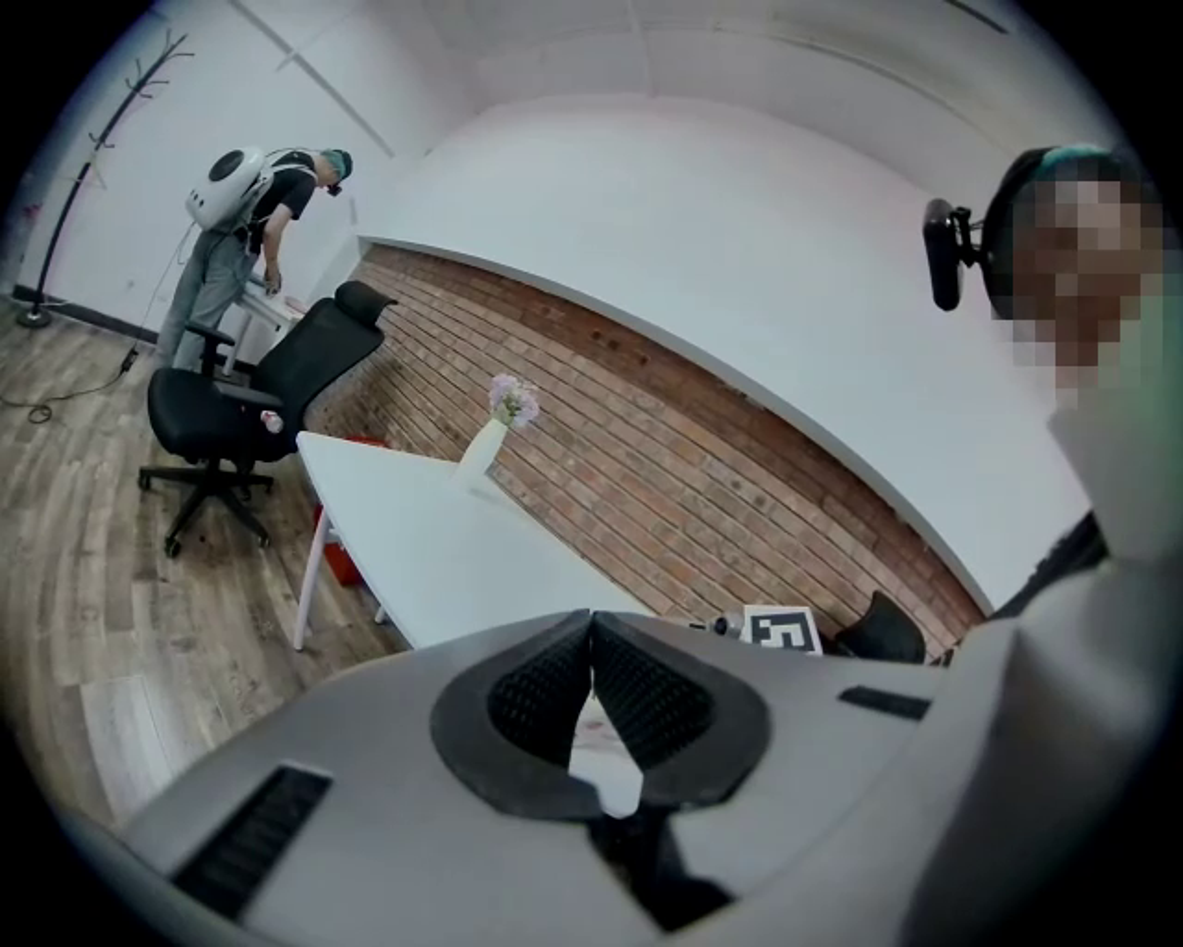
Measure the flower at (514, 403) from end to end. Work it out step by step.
Real size: about 12.5 cm
Edge pixels: (514, 378), (514, 428)
Apparent size = 428 - 378 = 50 px
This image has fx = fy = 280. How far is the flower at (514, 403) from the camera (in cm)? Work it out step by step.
Depth = focal length * real size / apparent size = 280 * 12.5 / 50 = 70.0 cm
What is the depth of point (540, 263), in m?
0.85
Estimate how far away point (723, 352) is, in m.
0.67
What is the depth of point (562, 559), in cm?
74.8
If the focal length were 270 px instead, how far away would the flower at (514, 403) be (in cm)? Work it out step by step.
Depth = focal length * real size / apparent size = 270 * 12.5 / 50 = 67.5 cm
